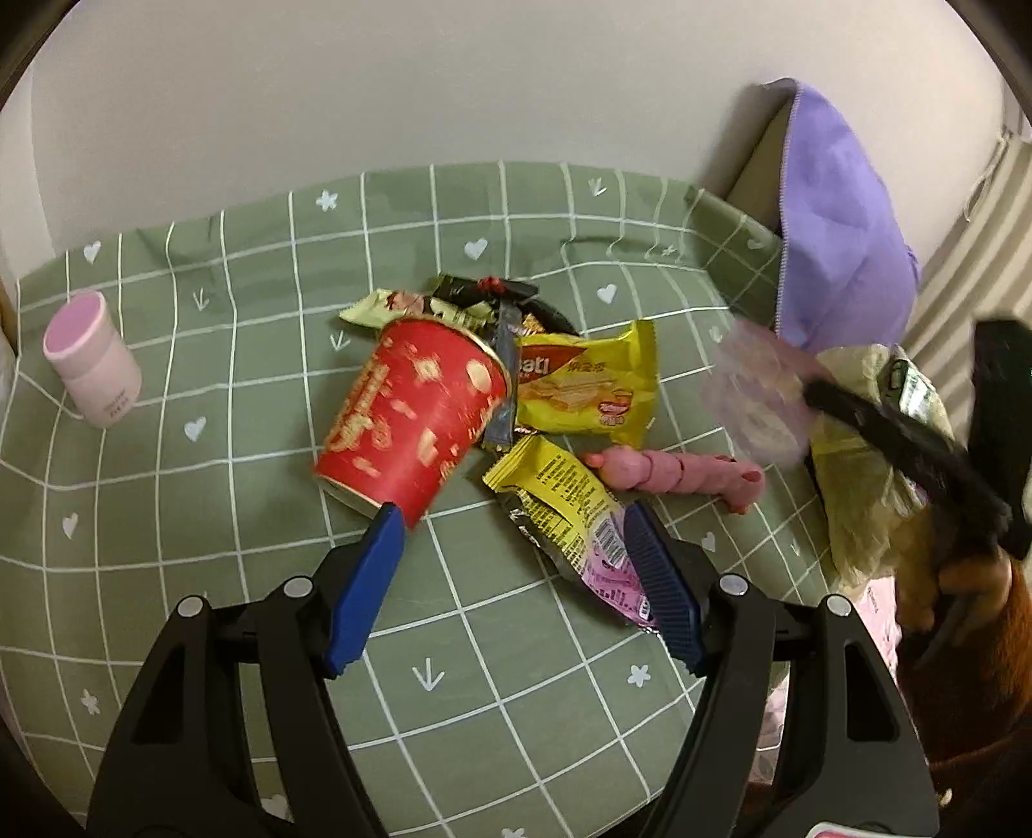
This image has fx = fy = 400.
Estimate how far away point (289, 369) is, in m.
0.21
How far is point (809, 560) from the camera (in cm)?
24.9
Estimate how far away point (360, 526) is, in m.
0.18
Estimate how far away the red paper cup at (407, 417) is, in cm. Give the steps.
Physical size ≈ 5.7 cm
Edge pixels: (356, 382), (463, 456)
Apparent size = sqrt((463 - 356)^2 + (456 - 382)^2) = 130 px
Distance = focal length * physical size / apparent size = 400 * 5.7 / 130 = 17.5 cm
